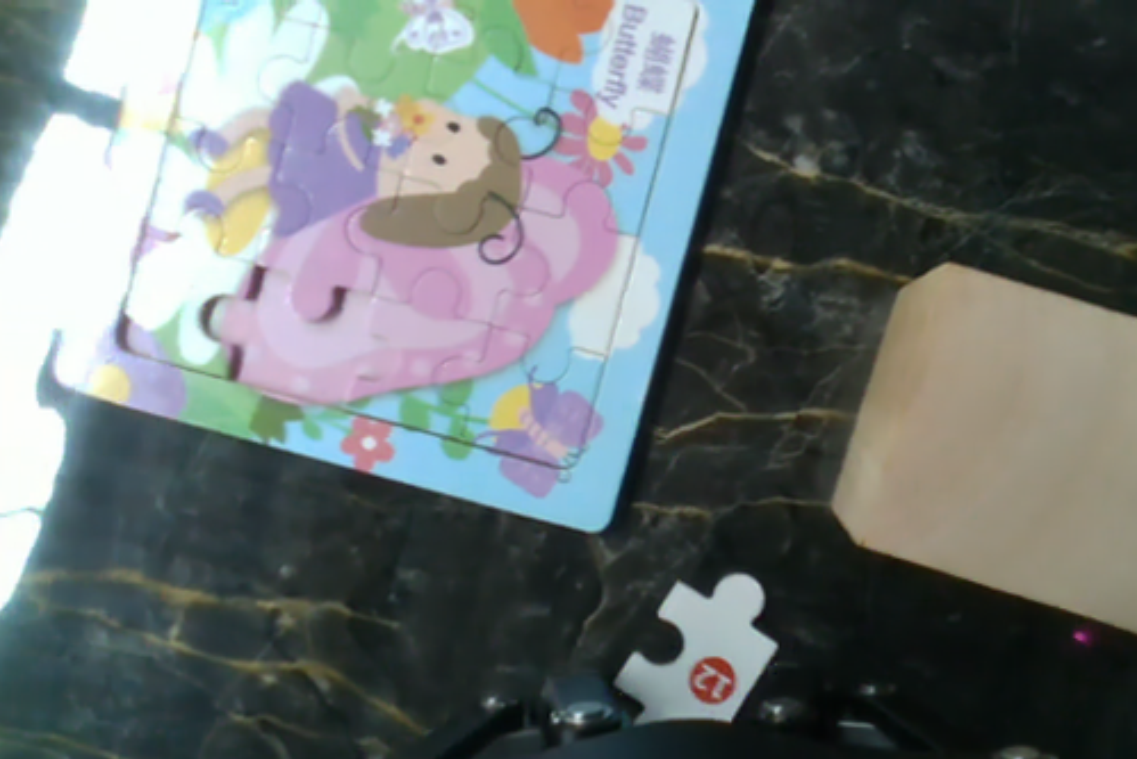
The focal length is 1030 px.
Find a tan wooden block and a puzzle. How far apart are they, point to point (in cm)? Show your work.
Tan wooden block: pixel (1042, 445), depth ≈ 19.9 cm
Puzzle: pixel (399, 229), depth ≈ 26.0 cm
Gap across the image ≈ 15.1 cm
Depth gap = 26.0 - 19.9 = 6.1 cm
Total distance = √(gap across the image² + depth gap²) = √(15.1² + 6.1²) = 16.3 cm
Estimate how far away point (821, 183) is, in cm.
26.0
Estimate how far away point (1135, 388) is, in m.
0.198
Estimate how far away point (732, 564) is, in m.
0.262
